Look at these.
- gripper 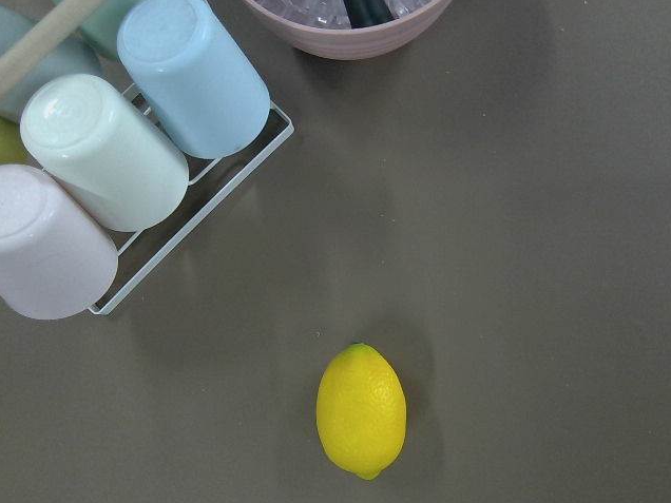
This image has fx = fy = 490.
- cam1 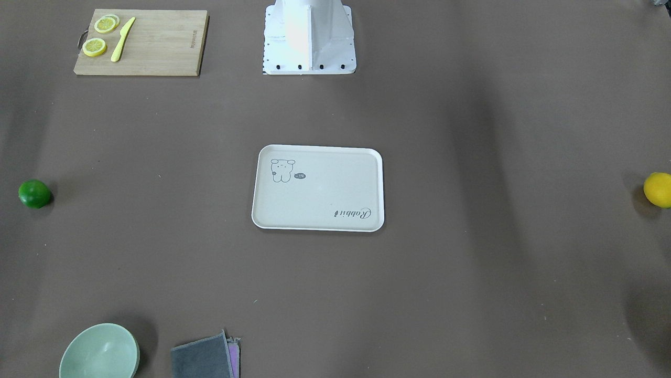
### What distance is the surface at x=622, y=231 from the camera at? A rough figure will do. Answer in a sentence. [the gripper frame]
I'd estimate 39 cm.

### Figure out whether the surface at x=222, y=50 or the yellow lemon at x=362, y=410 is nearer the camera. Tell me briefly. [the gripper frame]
Looks like the surface at x=222, y=50.

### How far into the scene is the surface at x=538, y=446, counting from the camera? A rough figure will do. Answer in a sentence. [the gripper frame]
The surface at x=538, y=446 sits about 37 cm away.

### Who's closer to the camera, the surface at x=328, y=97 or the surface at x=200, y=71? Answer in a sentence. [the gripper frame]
The surface at x=200, y=71 is nearer.

